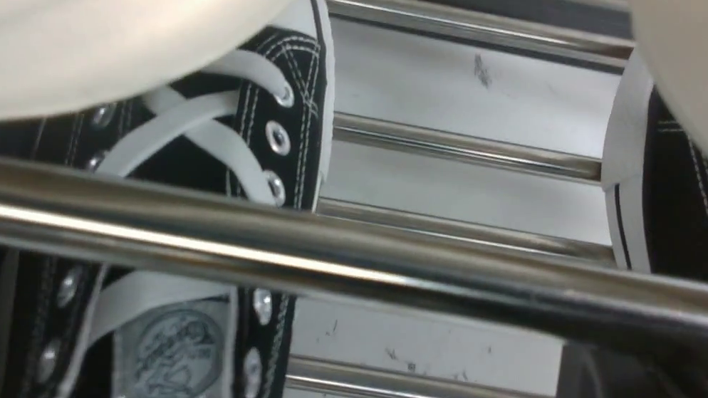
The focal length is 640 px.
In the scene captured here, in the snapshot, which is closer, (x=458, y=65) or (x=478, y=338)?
(x=478, y=338)

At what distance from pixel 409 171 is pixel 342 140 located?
0.125ft

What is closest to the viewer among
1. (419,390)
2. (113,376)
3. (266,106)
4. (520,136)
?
(113,376)

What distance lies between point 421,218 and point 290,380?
0.102 meters

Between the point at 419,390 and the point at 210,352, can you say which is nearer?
the point at 210,352

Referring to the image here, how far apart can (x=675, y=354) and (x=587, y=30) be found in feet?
1.009

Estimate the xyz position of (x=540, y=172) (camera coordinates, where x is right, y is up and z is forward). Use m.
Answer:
(0.096, 0.014, 0.336)

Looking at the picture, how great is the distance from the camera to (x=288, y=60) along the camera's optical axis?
22.1cm

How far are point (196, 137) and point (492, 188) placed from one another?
195 millimetres

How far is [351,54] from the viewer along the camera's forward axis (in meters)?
0.359

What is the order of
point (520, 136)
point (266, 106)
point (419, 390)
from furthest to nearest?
1. point (520, 136)
2. point (419, 390)
3. point (266, 106)

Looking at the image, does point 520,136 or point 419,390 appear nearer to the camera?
point 419,390

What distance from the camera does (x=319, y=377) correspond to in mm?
291

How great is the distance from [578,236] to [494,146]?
0.206ft

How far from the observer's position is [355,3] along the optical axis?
14.30 inches

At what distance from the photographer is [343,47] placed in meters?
0.361

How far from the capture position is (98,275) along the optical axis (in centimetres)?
15.1

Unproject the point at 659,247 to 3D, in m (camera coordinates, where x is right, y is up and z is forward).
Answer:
(0.103, -0.016, 0.219)

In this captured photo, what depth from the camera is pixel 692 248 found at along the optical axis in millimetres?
207

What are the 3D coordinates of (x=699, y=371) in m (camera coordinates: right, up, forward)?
(0.047, -0.024, 0.089)

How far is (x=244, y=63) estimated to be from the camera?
20.2cm

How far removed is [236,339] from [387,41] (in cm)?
25.3

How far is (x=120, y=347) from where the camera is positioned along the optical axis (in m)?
0.149
